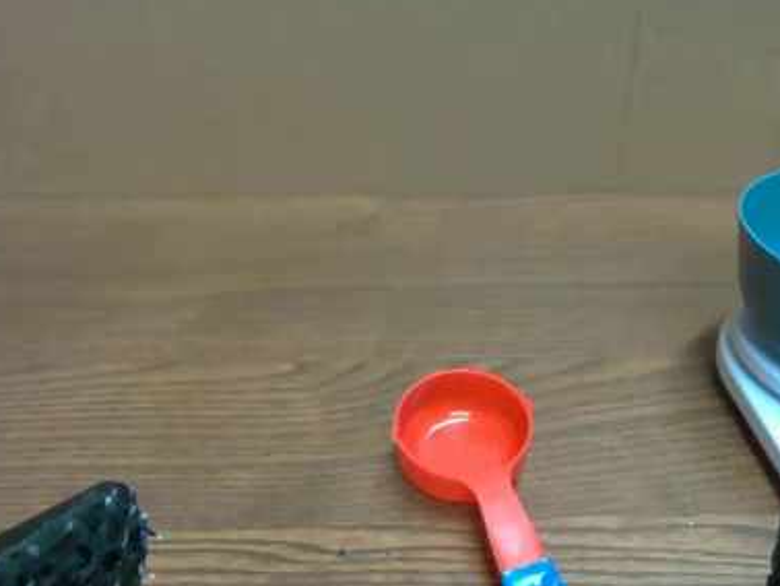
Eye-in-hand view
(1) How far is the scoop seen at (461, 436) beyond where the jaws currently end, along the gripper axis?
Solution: 7.5 inches.
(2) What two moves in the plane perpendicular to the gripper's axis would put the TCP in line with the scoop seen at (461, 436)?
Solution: 0.2 inches to the left and 5.5 inches down.
